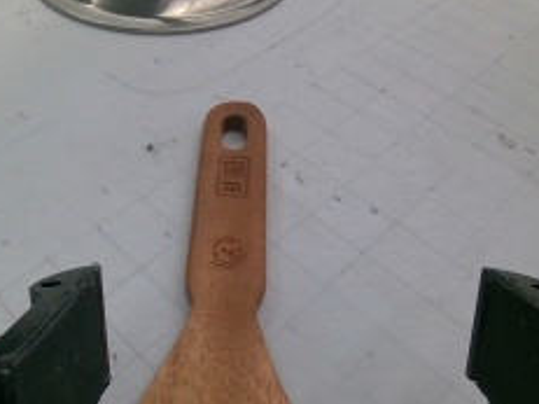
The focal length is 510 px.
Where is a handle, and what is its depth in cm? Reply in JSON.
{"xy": [225, 265], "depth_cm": 15.9}
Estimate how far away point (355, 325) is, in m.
0.16
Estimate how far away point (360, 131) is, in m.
0.21
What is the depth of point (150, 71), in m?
0.23
